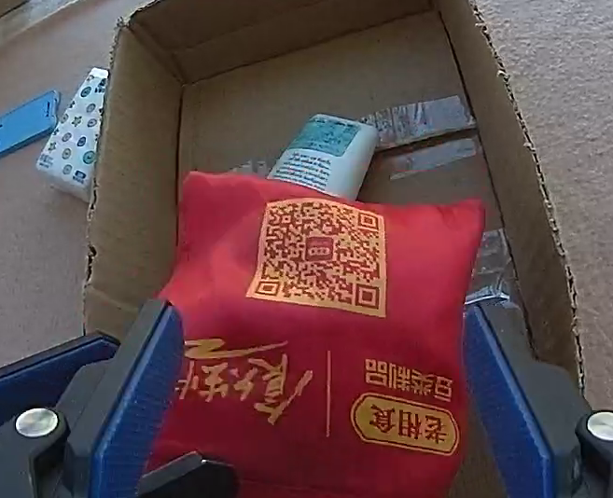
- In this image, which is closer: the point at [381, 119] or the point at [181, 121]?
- the point at [381, 119]
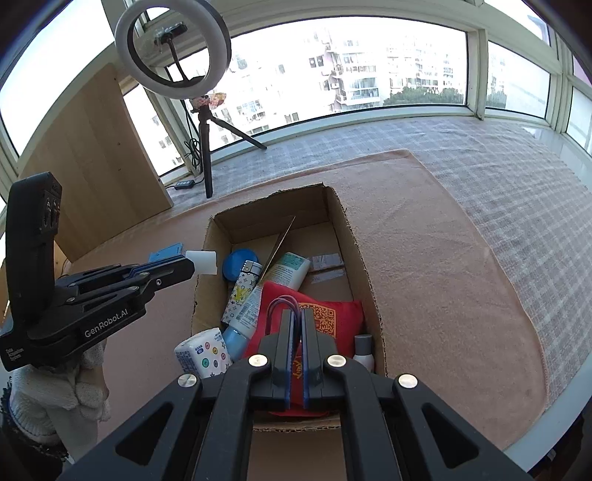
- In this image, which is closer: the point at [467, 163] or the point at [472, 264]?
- the point at [472, 264]
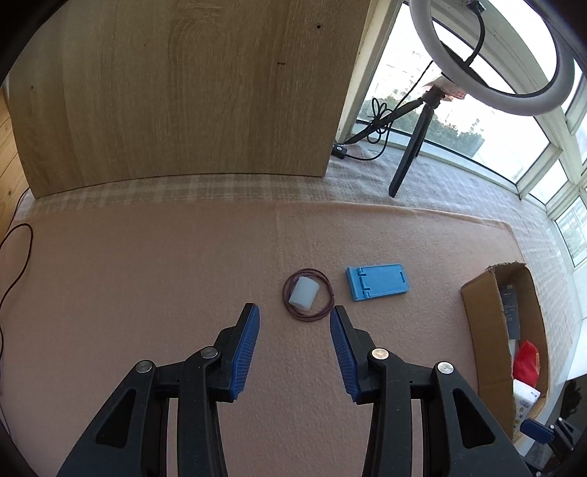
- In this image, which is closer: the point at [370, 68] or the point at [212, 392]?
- the point at [212, 392]
